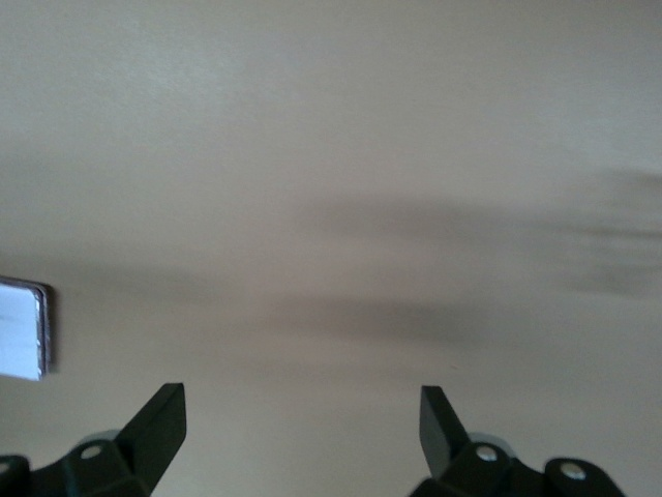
Taking depth into account, the spot at (140, 77) and the spot at (237, 448) are 33.6 centimeters apart.
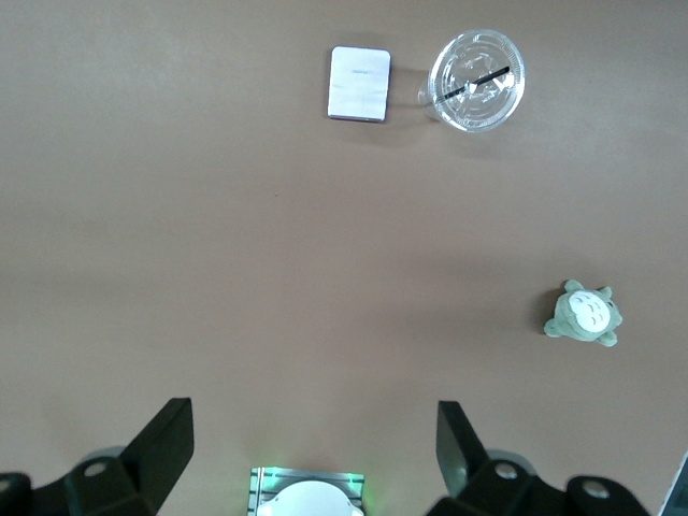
Taking depth into account, the spot at (613, 462) and the spot at (288, 153) are 78.2 centimeters apart.
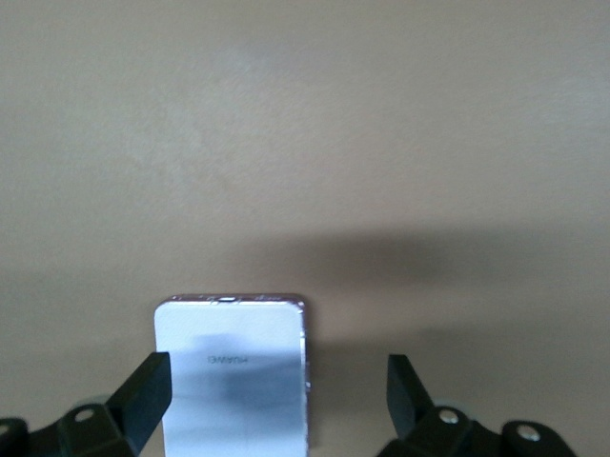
Taking depth into account, the spot at (288, 433) and the spot at (385, 257) are 10.0 centimeters apart.
